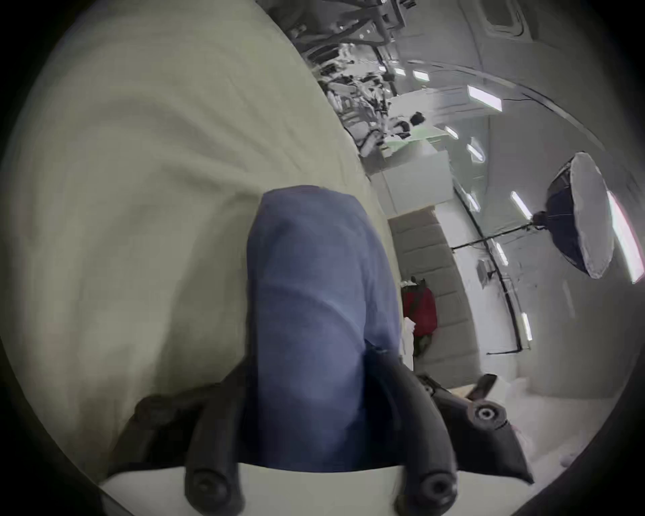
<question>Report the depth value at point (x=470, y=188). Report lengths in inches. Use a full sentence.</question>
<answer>Relative to the camera, point (x=470, y=188) sits at a depth of 246.9 in.</answer>
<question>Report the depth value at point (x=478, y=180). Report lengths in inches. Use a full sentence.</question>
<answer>Relative to the camera, point (x=478, y=180) sits at a depth of 229.3 in.</answer>
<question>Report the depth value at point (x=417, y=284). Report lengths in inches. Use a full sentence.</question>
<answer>Relative to the camera, point (x=417, y=284) sits at a depth of 34.0 in.</answer>
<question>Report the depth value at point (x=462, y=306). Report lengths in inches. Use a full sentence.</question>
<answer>Relative to the camera, point (x=462, y=306) sits at a depth of 31.4 in.</answer>
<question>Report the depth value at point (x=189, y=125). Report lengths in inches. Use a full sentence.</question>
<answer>Relative to the camera, point (x=189, y=125) sits at a depth of 2.8 in.</answer>
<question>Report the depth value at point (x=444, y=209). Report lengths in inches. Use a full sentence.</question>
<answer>Relative to the camera, point (x=444, y=209) sits at a depth of 257.3 in.</answer>
